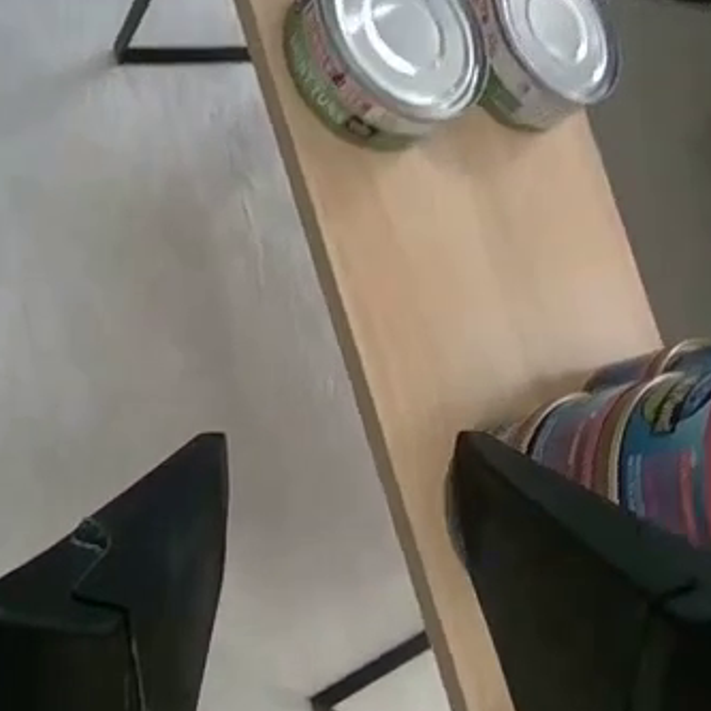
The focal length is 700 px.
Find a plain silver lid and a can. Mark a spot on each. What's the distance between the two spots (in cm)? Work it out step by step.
Plain silver lid: pixel (566, 48), depth ≈ 33.4 cm
Can: pixel (383, 26), depth ≈ 27.9 cm
Offset in the image plane ≈ 9.7 cm
Depth offset = 33.4 - 27.9 = 5.5 cm
Distance = √(offset in the image plane² + depth offset²) = √(9.7² + 5.5²) = 11.2 cm
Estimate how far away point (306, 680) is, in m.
0.405
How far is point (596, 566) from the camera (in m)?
0.067
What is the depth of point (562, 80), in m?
0.328
